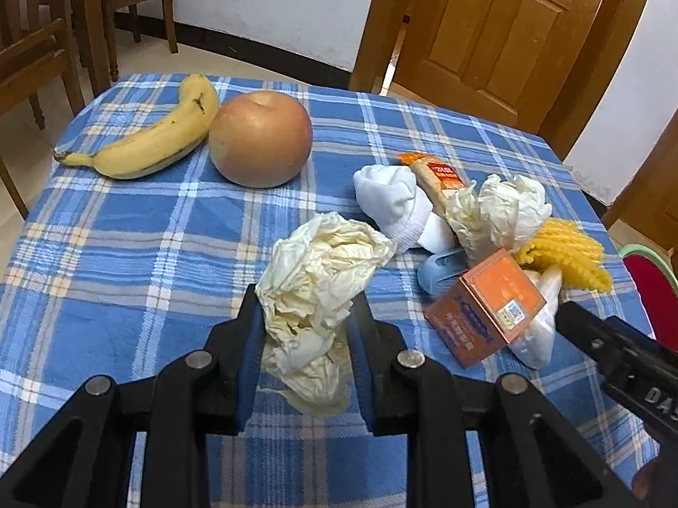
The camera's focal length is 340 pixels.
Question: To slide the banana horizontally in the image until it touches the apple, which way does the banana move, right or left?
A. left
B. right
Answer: B. right

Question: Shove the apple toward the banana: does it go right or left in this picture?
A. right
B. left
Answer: B. left

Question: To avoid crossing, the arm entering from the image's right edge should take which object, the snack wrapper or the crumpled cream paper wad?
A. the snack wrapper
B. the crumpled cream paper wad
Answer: A. the snack wrapper

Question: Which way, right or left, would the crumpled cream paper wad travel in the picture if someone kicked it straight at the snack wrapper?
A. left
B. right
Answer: B. right

